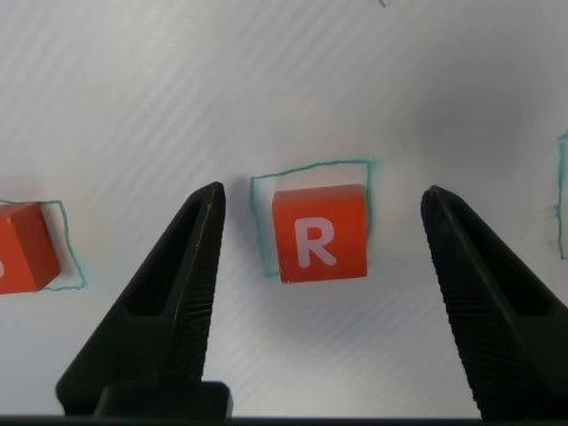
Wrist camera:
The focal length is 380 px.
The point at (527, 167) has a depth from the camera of 13.1 cm.
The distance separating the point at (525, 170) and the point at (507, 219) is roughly 1.8 cm.
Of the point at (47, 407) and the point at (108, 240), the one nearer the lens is the point at (108, 240).
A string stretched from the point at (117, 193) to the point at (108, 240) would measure 2.0 cm.
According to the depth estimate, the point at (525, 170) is 13.1 cm from the camera.
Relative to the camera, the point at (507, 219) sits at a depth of 13.7 cm.
